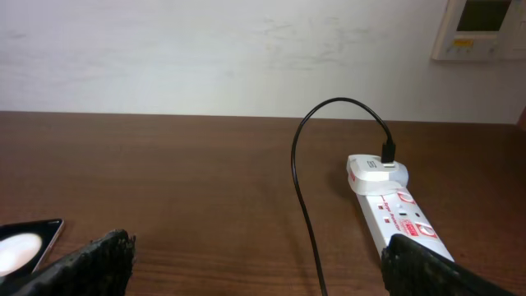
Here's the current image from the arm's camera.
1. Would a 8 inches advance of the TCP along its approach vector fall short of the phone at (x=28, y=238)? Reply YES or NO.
NO.
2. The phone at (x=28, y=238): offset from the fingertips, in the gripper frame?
Left 10.4 inches, then down 5.8 inches, then forward 6.1 inches.
